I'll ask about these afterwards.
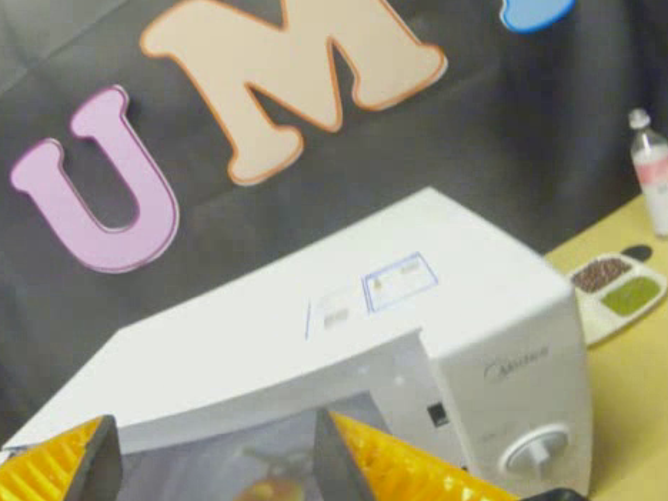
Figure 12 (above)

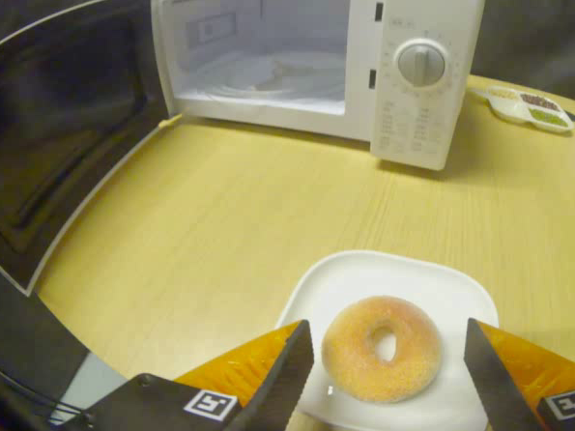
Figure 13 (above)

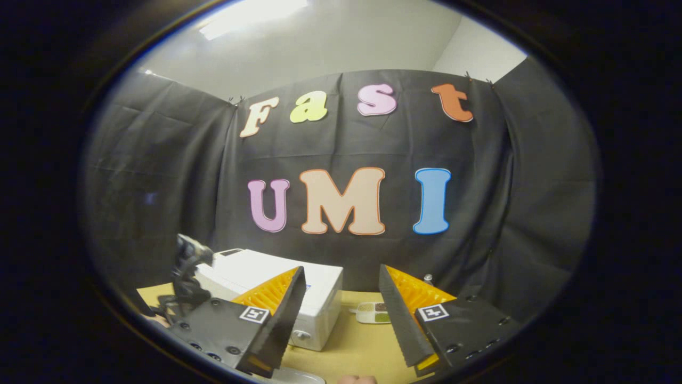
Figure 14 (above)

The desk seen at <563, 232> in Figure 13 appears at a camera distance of 20.2 cm.
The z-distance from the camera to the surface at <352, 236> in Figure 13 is 24.6 cm.
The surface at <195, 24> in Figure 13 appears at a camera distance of 34.9 cm.
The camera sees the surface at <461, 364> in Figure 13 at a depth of 14.8 cm.
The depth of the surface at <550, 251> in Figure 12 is 67.5 cm.
